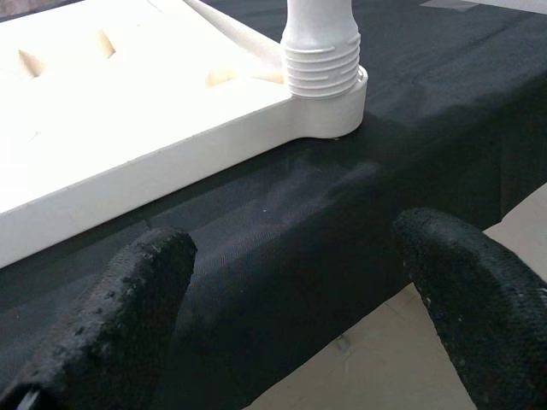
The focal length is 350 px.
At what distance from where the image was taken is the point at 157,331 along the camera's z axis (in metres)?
0.073

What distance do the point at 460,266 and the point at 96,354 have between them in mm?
71

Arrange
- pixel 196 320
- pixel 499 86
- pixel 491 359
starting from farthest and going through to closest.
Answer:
1. pixel 499 86
2. pixel 196 320
3. pixel 491 359

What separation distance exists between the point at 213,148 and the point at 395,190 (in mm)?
126

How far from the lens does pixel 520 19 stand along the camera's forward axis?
1.192 feet

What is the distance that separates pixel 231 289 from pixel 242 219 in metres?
0.044

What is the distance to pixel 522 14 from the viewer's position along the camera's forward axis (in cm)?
37.4

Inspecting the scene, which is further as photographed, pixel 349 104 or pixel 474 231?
pixel 349 104

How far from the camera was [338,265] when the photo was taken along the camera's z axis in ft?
0.740

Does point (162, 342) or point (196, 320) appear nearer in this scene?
point (162, 342)

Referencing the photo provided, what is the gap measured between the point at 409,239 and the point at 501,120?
0.766ft

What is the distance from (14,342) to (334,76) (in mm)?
239

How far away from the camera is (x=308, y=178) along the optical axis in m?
0.233

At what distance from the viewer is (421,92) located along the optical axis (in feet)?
0.922

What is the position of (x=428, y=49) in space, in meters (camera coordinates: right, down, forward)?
(0.150, -0.152, 0.339)

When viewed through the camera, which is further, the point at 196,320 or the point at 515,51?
the point at 515,51

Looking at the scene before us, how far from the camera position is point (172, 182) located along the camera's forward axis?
238 mm

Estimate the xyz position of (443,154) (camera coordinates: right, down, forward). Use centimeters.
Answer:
(12.0, -3.6, 24.7)

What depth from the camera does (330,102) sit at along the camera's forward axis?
0.235 m

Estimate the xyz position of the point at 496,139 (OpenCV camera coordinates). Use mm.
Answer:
(173, -51, 270)

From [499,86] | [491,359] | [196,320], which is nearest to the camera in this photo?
[491,359]

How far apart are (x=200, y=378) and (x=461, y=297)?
0.172 metres

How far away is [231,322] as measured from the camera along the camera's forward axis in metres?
0.198
